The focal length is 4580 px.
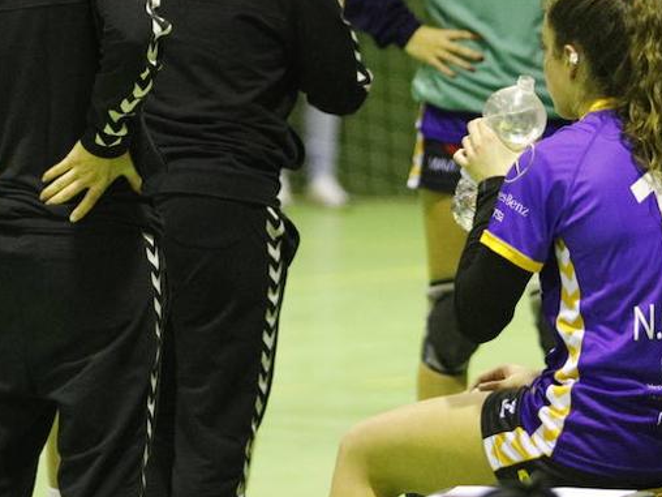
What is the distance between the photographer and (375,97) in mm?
24627

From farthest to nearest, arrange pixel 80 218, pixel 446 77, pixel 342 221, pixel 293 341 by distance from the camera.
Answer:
pixel 342 221 → pixel 293 341 → pixel 446 77 → pixel 80 218

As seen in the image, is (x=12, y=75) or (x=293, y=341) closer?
(x=12, y=75)

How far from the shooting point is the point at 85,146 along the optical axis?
22.5 feet

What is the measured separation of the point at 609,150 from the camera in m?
6.91

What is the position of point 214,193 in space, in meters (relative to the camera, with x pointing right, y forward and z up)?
(-0.20, 7.93, 0.09)

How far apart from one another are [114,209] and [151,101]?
3.57ft

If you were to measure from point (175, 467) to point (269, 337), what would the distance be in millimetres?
283

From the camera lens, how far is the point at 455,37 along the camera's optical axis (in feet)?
34.2

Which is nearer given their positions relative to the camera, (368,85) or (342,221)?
(368,85)

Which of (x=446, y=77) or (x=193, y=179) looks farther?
(x=446, y=77)

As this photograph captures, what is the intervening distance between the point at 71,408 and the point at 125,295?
196 millimetres

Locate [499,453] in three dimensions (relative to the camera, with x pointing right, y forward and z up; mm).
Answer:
(264, 7184, -320)

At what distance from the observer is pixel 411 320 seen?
16916mm

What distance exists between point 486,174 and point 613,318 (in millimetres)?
469

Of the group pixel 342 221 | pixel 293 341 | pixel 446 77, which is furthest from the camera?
pixel 342 221

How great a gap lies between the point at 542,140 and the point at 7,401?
913 mm

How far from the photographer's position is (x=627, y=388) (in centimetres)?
696

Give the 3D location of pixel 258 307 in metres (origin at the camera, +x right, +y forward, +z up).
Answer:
(-0.13, 8.01, -0.10)

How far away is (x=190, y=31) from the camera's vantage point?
8.01 m

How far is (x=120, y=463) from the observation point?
7060 millimetres

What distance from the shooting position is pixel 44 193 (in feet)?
22.6

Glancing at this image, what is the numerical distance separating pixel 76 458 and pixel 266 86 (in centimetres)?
123
